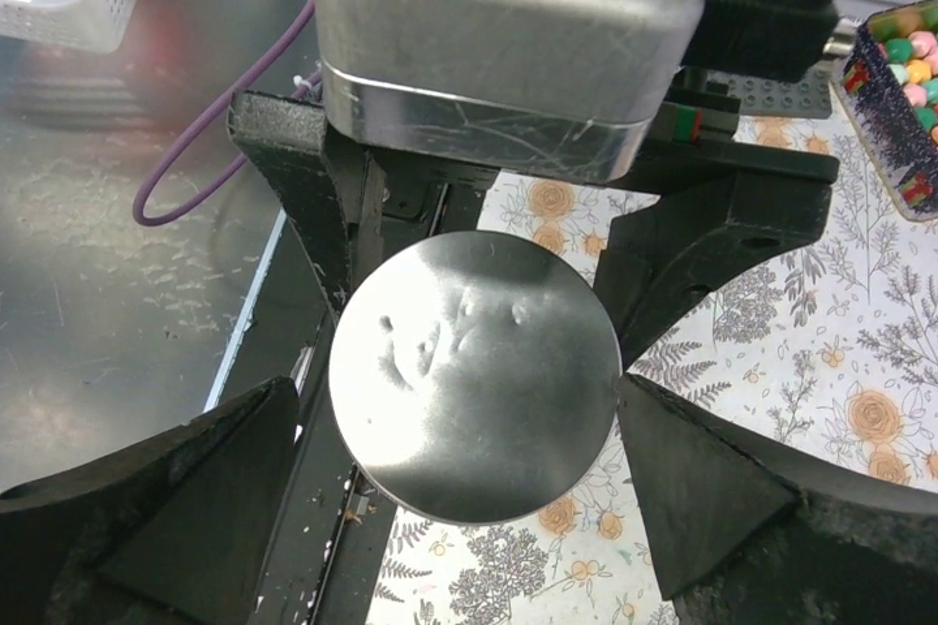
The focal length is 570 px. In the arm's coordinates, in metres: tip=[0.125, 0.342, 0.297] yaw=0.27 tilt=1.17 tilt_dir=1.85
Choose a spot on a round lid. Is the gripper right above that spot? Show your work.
Round lid: at (474, 371)
Going straight down, the gripper lands at: (456, 392)
Offset right in the image: about 0.005 m
Offset up in the image: about 0.006 m
Image right, in the arm's axes = (cos(yaw), sin(yaw)) = (cos(0.27), sin(0.27)) = (0.964, 0.267)
Image up, in the arm's axes = (-sin(yaw), cos(yaw)) = (-0.267, 0.964)
Move = offset right * image right + offset up * image up = 0.005 * (0.964, 0.267) + 0.006 * (-0.267, 0.964) = (0.003, 0.007) m
Goal = tip + move = (0.125, 0.342) + (0.003, 0.007) = (0.128, 0.349) m
Length of the move = sqrt(0.003^2 + 0.007^2) = 0.008 m
Lined up (within 0.02 m)? 0.008 < 0.02, so yes
